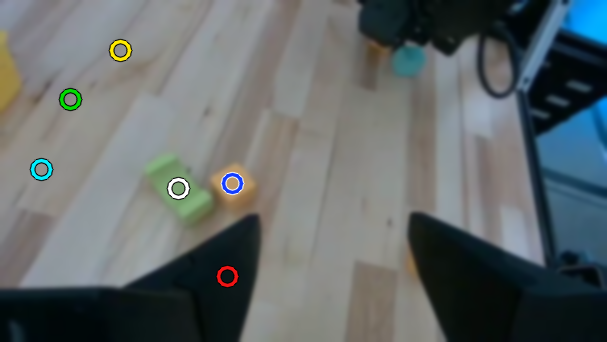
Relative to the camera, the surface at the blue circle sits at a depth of 27.8 centimeters.
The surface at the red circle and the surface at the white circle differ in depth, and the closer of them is the surface at the red circle.
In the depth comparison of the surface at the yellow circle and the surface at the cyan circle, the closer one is the surface at the cyan circle.
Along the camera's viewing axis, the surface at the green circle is 30.9 centimeters out.
